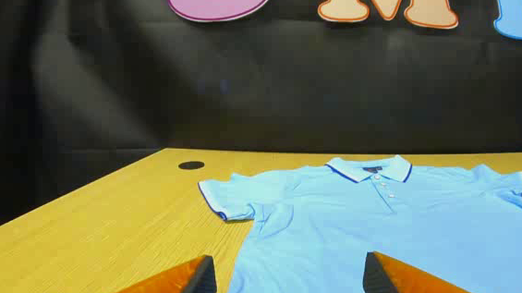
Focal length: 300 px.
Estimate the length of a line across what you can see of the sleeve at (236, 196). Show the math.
Actual span: about 11.8 cm
Edges: (205, 199), (288, 192)
Span in pixels = sqrt((288 - 205)^2 + (199 - 192)^2) = 83 px
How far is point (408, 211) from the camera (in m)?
0.333
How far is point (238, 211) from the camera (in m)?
0.338
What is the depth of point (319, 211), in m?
0.353
